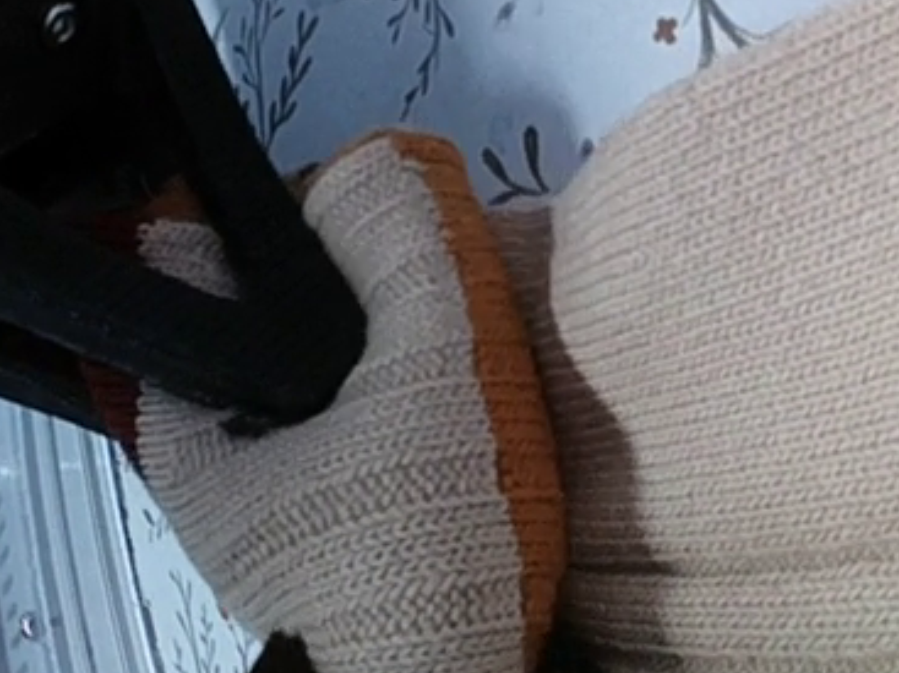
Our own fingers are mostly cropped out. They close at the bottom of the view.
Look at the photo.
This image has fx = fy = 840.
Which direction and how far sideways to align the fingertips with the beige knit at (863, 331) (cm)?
right: 3.9 cm
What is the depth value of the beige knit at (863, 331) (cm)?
6.8 cm
